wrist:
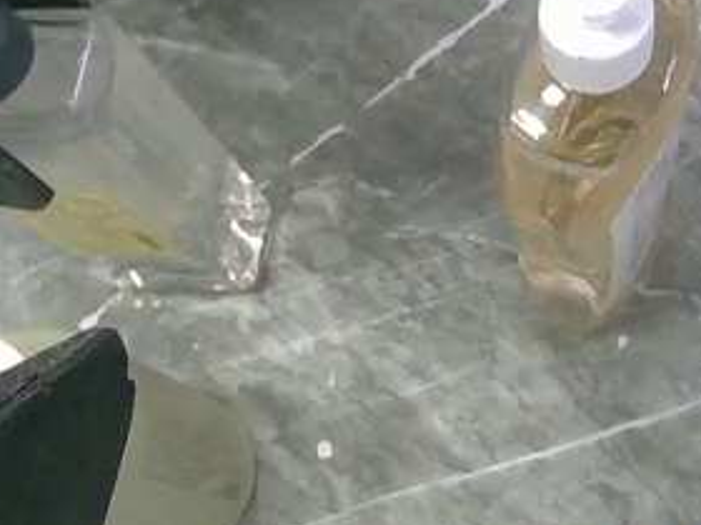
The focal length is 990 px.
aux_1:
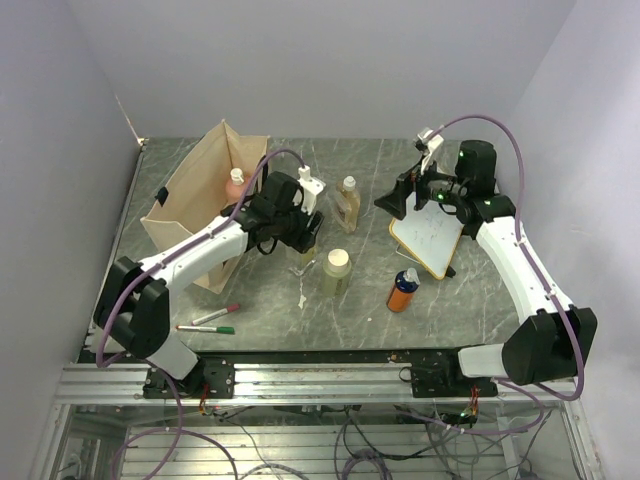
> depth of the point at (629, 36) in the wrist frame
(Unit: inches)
9.6
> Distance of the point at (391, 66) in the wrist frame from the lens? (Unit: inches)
18.4
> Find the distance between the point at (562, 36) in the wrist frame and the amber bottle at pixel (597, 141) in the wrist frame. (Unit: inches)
1.4
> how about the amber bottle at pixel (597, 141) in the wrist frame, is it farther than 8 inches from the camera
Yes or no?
Yes
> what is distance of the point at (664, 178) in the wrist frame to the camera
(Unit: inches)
12.5
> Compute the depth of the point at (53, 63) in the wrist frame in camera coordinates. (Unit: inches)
12.0
